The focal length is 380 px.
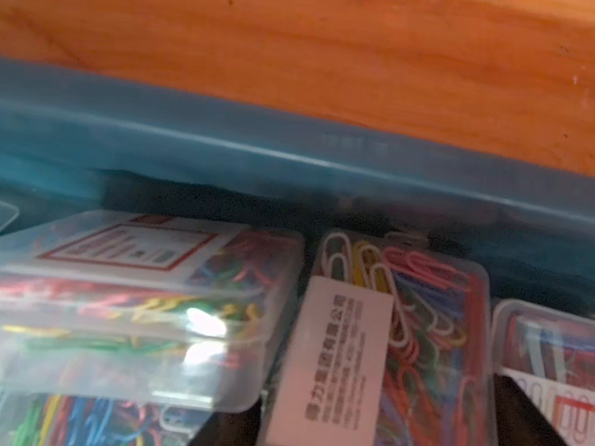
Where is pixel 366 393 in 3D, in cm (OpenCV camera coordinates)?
(1.5, 3.3, 8.2)

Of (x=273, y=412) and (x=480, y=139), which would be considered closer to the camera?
(x=273, y=412)

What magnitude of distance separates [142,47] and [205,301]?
0.347 feet

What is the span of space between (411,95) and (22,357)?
12.3 cm

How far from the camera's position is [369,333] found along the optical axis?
0.287 feet

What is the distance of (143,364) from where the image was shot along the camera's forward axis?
8.7 cm

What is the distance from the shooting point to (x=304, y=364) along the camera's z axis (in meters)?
0.085

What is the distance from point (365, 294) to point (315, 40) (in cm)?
9.2

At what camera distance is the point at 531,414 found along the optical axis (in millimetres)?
77

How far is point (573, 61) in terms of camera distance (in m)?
0.121

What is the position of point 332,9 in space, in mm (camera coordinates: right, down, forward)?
(13, -74, 137)

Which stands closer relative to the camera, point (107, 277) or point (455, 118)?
point (107, 277)

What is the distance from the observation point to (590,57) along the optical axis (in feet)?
0.392

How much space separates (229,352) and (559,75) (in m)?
0.138

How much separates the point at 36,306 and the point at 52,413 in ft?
0.144

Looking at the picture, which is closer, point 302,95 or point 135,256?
point 135,256

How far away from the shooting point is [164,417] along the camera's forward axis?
0.372 feet

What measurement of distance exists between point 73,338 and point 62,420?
0.042m

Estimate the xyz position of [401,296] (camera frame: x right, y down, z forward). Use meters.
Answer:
(0.026, 0.017, 0.093)

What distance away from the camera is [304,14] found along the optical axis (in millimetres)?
139

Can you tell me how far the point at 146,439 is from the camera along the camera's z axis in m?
0.114
